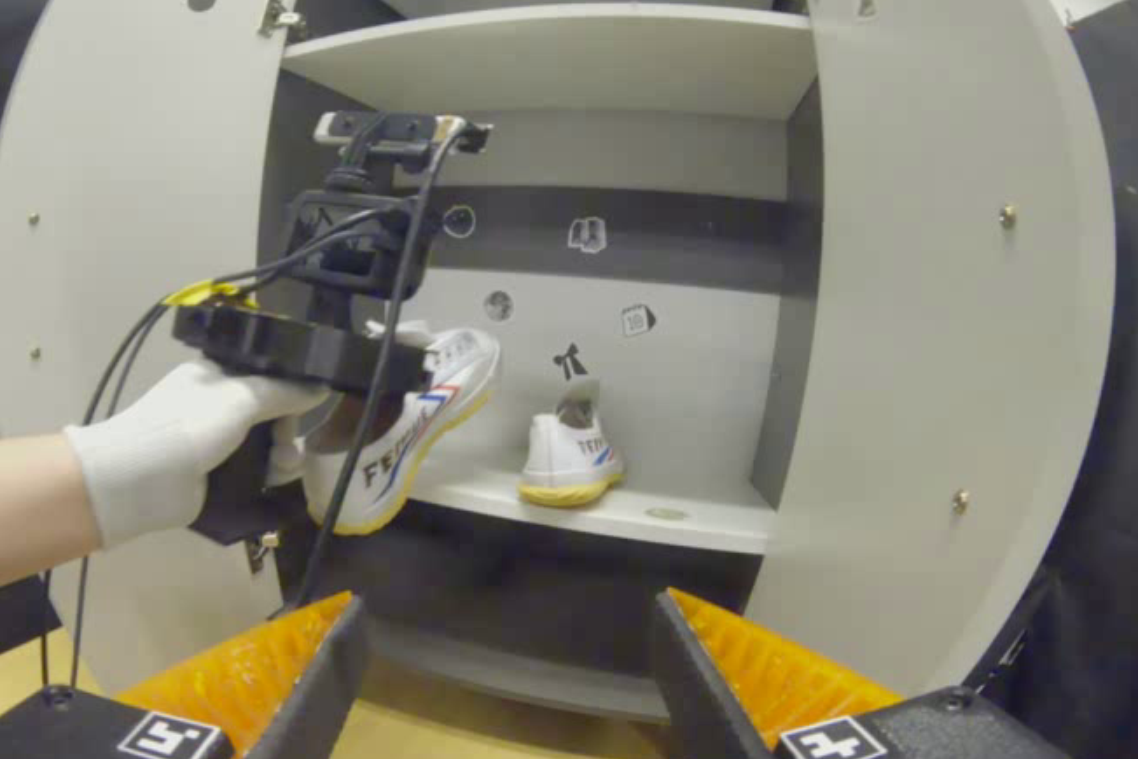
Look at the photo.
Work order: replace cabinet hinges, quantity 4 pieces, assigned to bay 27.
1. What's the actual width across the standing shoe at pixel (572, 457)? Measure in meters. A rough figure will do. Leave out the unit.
0.07
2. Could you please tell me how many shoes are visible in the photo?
There are two shoes visible.
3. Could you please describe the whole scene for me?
An open pale cabinet with shelves holds a white shoe with a yellowish sole, and a similar shoe is being held in front of it. A white-gloved hand on the left grips a black device with cables attached. Two orange and black gripper fingers reach in from the bottom of the view.
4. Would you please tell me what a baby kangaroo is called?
A baby kangaroo is called a joey.
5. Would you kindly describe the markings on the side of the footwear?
Dark lettering with red and blue stripes
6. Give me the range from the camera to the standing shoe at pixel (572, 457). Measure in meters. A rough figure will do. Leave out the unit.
0.44
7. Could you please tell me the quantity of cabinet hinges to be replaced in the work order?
The work order calls for 4 pieces.
